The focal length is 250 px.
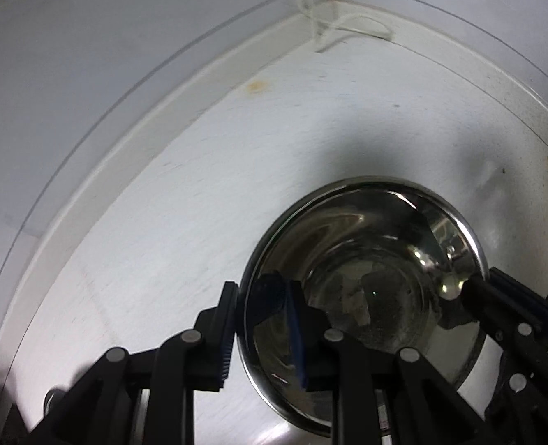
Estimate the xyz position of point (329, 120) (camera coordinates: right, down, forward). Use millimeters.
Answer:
(64, -117, 274)

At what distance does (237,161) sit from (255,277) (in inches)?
7.45

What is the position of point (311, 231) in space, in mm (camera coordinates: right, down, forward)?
(22, 6, 149)

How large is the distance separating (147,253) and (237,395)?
175mm

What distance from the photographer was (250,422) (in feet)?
0.563

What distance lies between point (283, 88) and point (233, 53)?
0.290 ft

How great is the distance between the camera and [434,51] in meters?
0.273

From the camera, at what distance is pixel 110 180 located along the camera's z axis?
0.298 metres

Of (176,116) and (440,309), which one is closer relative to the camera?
(440,309)

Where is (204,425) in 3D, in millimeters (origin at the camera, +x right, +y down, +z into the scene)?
(-65, 193, 179)

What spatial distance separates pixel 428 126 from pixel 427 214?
0.555 feet

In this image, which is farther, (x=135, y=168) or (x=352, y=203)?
(x=135, y=168)

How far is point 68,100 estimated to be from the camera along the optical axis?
0.199m

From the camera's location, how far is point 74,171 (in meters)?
0.258

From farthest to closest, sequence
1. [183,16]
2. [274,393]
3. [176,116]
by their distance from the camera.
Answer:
[176,116], [183,16], [274,393]

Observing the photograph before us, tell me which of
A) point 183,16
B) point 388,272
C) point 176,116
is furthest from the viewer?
point 176,116

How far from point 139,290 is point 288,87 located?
31.1 centimetres

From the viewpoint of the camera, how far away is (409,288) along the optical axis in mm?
139

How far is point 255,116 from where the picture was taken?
30.4 cm

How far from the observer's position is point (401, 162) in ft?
0.763

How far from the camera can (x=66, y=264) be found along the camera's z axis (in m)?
0.287

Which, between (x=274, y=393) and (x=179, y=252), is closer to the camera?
(x=274, y=393)

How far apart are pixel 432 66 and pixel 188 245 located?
417mm
